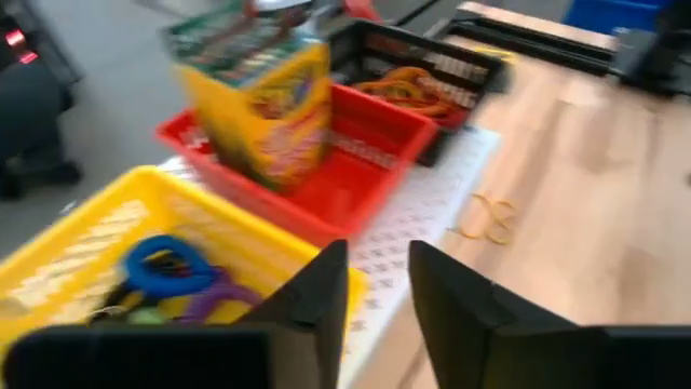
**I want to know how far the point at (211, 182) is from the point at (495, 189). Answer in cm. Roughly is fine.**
Approximately 35 cm.

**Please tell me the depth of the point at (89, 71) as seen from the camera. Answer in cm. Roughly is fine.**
Approximately 218 cm.

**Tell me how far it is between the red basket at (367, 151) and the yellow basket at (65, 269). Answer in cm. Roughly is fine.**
Approximately 20 cm.

